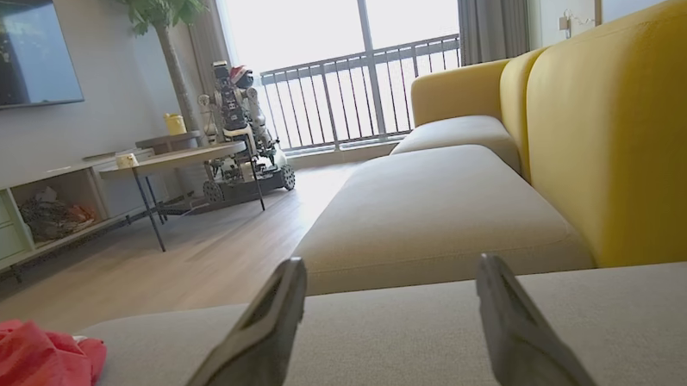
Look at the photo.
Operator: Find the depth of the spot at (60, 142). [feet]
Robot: roughly 9.5 ft
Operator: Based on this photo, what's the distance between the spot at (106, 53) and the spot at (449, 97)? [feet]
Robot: roughly 8.2 ft
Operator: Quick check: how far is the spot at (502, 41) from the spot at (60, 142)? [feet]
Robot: roughly 10.8 ft
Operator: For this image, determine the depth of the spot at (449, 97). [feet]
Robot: roughly 9.6 ft
